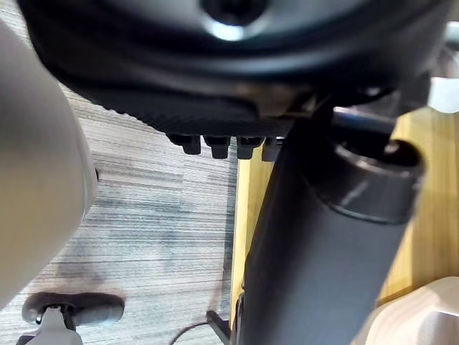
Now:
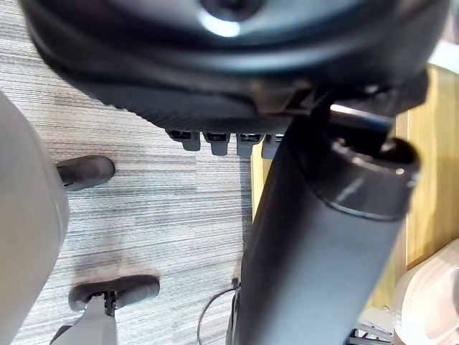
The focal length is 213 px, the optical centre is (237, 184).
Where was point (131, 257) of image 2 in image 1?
[98, 272]
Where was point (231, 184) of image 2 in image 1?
[216, 207]
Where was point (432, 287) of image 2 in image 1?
[402, 328]
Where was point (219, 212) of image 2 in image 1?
[200, 234]
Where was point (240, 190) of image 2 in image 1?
[226, 214]
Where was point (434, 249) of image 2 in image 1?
[411, 287]
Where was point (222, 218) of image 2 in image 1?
[203, 242]
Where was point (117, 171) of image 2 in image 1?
[100, 180]
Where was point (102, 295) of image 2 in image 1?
[59, 307]
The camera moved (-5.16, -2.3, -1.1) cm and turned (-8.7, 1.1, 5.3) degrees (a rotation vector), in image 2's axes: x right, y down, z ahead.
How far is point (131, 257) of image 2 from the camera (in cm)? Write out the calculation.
Match in image 1: (98, 272)
Lens distortion: small
Corrected for the turn = (98, 272) rotated by (8.7, -1.1, -5.3) degrees = (107, 249)
Shift in x = 107 - 131 = -24 px
Pixels from centre = 107 - 237 = -130 px
Depth = (focal length * move right - pixels from centre * move ahead) / shift = (213 * (-5.16) - (-130) * (-1.1)) / (-24) = (-1099.08 - 143) / (-24) = -1242.08 / (-24) = 51.8 cm
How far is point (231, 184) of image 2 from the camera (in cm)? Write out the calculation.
Match in image 1: (216, 207)
Lens distortion: small
Corrected for the turn = (216, 207) rotated by (8.7, -1.1, -5.3) degrees = (213, 177)
Shift in x = 213 - 231 = -18 px
Pixels from centre = 213 - 237 = -24 px
Depth = (focal length * move right - pixels from centre * move ahead) / shift = (213 * (-5.16) - (-24) * (-1.1)) / (-18) = (-1099.08 - 26.4) / (-18) = -1125.48 / (-18) = 62.5 cm
